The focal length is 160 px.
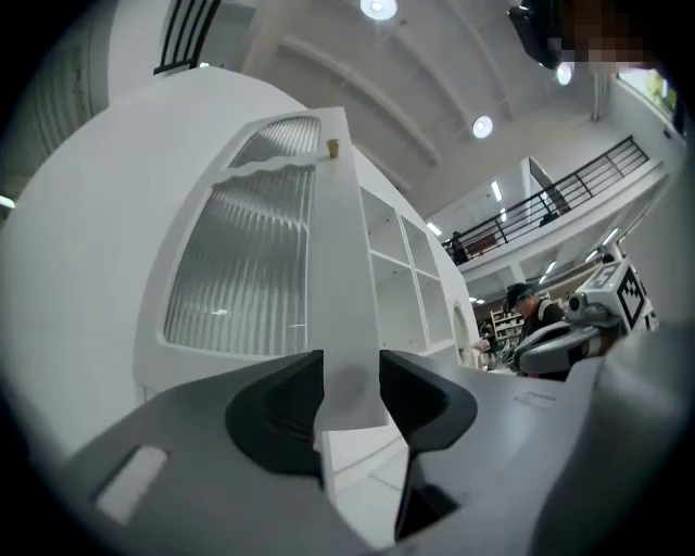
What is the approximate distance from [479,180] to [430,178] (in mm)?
1563

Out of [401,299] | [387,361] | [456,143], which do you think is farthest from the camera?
[456,143]

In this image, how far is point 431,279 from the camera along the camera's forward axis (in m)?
0.732

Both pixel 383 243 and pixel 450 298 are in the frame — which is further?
pixel 450 298

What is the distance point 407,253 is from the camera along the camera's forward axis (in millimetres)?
636

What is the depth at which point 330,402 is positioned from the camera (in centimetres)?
10.1

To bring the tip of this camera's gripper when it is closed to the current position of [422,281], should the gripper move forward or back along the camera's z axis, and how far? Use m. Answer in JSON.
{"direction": "forward", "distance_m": 0.636}

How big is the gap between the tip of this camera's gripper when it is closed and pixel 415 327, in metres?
0.504

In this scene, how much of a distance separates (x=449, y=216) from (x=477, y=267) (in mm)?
2509

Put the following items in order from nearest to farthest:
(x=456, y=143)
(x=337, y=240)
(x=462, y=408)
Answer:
1. (x=462, y=408)
2. (x=337, y=240)
3. (x=456, y=143)

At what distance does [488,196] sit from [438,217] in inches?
75.74

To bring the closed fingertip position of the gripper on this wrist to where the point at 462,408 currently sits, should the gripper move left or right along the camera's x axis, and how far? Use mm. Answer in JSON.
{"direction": "right", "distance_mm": 26}

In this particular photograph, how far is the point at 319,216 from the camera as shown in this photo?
14.3 cm

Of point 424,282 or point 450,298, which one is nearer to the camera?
point 424,282

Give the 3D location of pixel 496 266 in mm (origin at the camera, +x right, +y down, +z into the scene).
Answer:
(3396, -229, 3022)

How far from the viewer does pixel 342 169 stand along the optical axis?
16.4 cm

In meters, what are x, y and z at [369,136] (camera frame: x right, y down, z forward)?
(0.534, -3.646, 3.474)

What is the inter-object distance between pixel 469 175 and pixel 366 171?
488.6 cm

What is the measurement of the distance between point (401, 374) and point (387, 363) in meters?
0.013

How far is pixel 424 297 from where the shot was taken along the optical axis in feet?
2.612

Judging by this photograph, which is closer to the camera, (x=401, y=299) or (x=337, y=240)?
(x=337, y=240)

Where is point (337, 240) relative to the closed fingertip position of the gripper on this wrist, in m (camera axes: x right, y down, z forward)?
(-0.018, -0.084, 0.026)

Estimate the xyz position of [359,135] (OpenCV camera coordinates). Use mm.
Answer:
(277, -3628, 3431)

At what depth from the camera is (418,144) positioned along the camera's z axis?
3.619 metres

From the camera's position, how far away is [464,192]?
413.8 centimetres

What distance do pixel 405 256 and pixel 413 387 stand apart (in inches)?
24.41

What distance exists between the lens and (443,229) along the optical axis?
5443 mm
